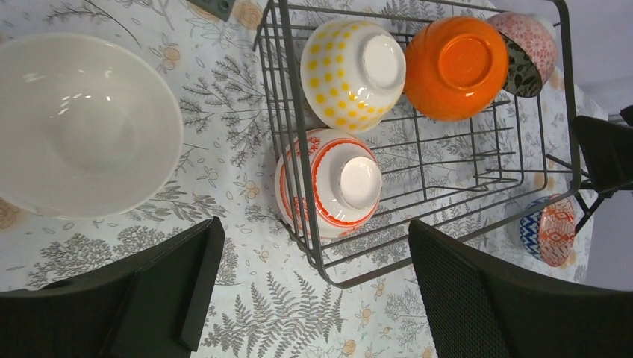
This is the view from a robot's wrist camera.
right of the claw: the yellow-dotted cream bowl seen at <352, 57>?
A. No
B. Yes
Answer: B. Yes
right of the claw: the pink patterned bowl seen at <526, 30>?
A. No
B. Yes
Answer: B. Yes
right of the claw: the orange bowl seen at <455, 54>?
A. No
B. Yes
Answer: B. Yes
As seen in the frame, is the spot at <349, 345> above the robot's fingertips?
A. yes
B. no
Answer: B. no
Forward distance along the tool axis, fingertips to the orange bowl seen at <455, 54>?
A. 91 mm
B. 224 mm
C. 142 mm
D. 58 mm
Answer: B. 224 mm
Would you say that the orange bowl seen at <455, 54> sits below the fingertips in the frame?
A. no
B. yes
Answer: A. no
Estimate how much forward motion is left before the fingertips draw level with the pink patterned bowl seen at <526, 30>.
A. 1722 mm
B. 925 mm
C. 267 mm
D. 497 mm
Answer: C. 267 mm
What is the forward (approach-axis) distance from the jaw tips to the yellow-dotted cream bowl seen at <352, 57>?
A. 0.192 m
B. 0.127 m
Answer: A. 0.192 m
